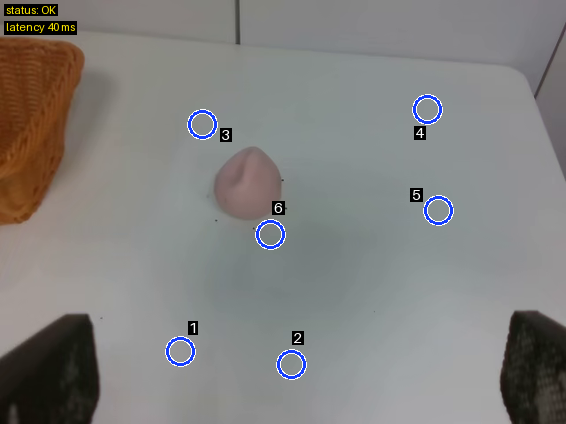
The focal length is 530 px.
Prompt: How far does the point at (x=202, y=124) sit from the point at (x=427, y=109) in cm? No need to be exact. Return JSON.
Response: {"result_cm": 26}

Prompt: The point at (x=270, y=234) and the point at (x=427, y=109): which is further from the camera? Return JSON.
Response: {"result": "point at (x=427, y=109)"}

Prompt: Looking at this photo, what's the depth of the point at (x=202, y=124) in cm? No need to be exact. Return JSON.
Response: {"result_cm": 59}

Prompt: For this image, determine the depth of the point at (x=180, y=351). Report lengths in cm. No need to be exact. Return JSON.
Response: {"result_cm": 41}

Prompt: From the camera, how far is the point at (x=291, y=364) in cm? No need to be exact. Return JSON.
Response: {"result_cm": 40}

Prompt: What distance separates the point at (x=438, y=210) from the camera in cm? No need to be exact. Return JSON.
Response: {"result_cm": 51}

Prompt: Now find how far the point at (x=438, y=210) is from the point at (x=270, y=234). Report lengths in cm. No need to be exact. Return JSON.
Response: {"result_cm": 16}

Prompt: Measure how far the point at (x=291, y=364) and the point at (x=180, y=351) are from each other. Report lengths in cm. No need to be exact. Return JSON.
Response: {"result_cm": 9}

